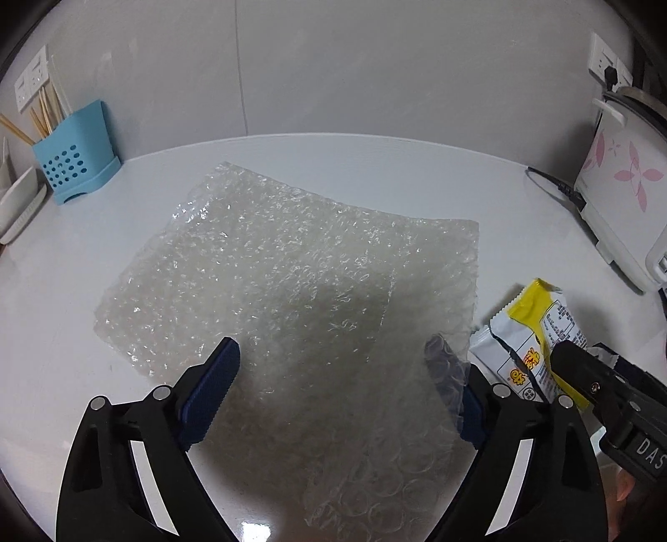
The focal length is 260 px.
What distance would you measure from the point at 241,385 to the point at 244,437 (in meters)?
0.026

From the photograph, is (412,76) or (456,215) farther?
(412,76)

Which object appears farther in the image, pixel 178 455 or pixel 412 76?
pixel 412 76

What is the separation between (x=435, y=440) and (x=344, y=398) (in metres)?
0.051

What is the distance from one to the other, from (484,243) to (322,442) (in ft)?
0.612

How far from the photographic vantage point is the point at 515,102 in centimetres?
23.2

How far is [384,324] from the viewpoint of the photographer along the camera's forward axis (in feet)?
0.451

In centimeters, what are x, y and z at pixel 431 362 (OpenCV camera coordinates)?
(5.2, 4.6, 12.0)

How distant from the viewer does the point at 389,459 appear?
3.61 inches

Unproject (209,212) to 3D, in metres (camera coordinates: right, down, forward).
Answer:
(-0.099, -0.050, 0.188)

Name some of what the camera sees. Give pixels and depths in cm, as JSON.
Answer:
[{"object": "pale panelled wall", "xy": [334, 63], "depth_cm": 22.7}, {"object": "flat bubble wrap sheet", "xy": [292, 284], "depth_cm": 15.1}]

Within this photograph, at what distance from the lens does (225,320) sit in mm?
134

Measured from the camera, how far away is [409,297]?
0.147 meters

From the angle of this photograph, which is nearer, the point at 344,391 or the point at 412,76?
the point at 344,391

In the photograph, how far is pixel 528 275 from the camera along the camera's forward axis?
0.165m

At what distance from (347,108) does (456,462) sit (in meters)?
0.357

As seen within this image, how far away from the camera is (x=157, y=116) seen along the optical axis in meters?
0.252

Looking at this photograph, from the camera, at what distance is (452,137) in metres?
0.298
